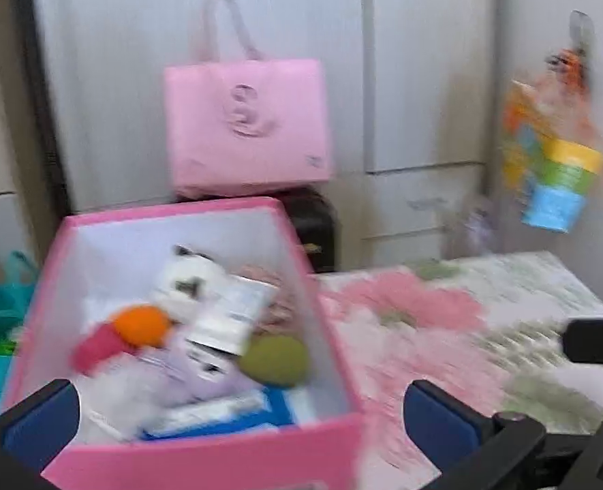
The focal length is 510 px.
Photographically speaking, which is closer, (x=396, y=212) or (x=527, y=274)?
(x=527, y=274)

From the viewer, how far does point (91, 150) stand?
3.388 feet

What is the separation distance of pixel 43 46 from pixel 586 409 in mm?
1088

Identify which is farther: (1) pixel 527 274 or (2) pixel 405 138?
(2) pixel 405 138

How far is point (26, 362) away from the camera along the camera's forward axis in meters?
0.291

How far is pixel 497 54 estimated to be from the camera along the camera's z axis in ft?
3.903

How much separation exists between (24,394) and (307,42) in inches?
37.92

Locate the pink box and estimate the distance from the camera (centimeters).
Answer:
[204, 476], 25.1 centimeters

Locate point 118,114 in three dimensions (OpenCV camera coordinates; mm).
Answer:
(-382, -282, 1014)

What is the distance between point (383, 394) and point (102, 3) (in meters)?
0.910

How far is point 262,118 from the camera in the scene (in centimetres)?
98.9

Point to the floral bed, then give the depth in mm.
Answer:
[469, 323], 501 mm

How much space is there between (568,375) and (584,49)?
2.428 feet

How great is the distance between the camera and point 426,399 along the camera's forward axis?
0.123 m

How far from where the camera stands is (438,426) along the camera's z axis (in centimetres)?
11.5

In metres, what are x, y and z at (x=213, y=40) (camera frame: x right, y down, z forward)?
(-0.174, -0.430, 0.998)

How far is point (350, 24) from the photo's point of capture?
105.8 cm

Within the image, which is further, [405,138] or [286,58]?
[405,138]

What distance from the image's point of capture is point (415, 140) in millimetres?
1240
